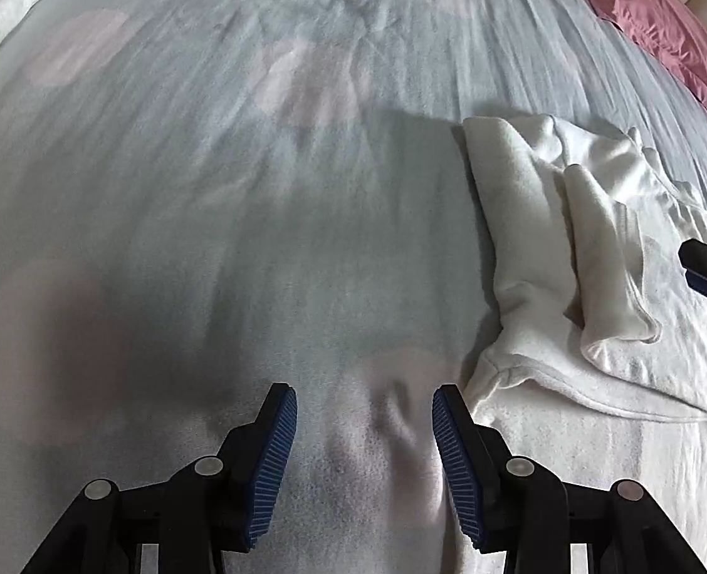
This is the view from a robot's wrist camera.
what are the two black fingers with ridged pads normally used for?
gripping and picking things up
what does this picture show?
a gripper held over a spotted grey sheet with a partly folded white piece of clothing lying on it.
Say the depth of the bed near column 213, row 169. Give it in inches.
Around 6.0 inches.
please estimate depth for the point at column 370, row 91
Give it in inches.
Somewhere near 7.5 inches.
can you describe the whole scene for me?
a grey sheet with faded pinkish spots covers most of the view, with a white garment partly folded on the right side. two black gripper fingers with ridged blue inner pads reach in from the bottom. there's also some pink fabric in the top right corner and a small dark object at the right edge.
